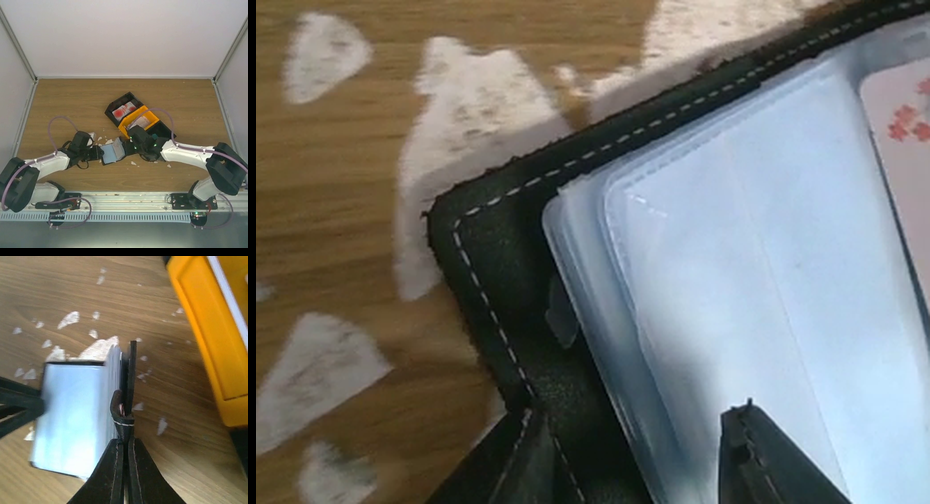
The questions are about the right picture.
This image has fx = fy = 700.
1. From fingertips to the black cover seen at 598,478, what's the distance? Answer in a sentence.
Measured from the fingertips, the black cover seen at 598,478 is 6 mm away.
